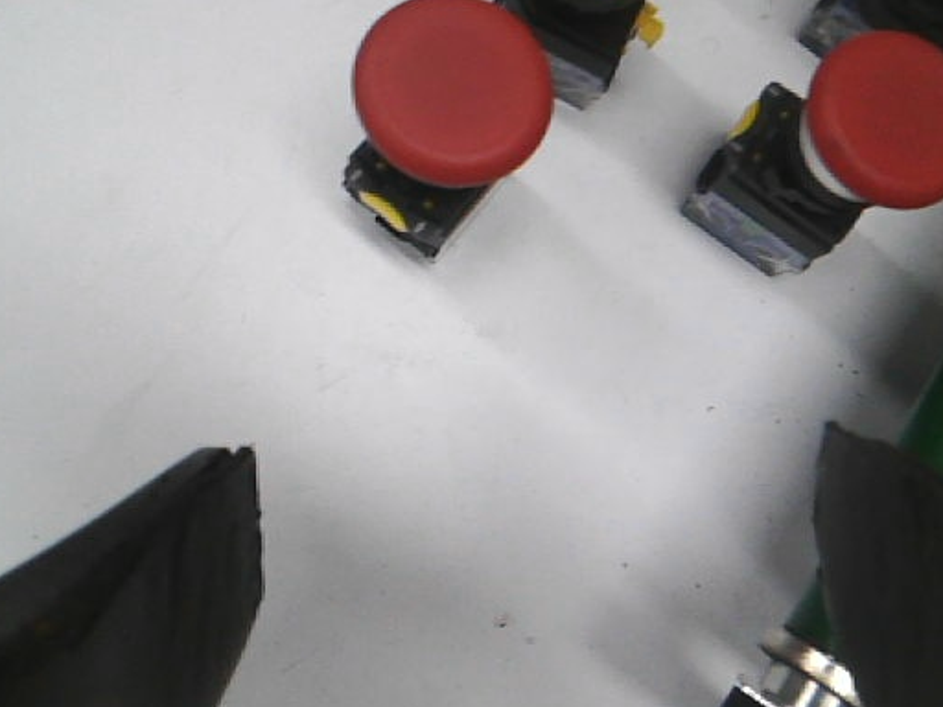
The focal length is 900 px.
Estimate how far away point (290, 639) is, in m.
0.217
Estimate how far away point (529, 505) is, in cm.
23.4
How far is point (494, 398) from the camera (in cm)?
23.6
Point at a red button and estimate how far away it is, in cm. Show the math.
Pixel: (452, 81)
Endpoints: (354, 90), (551, 90)
Apparent size = 551 − 354 = 197 px
Physical size ≈ 3.7 cm
Depth = focal length × physical size ÷ apparent size = 900 × 3.7 ÷ 197 = 16.9 cm
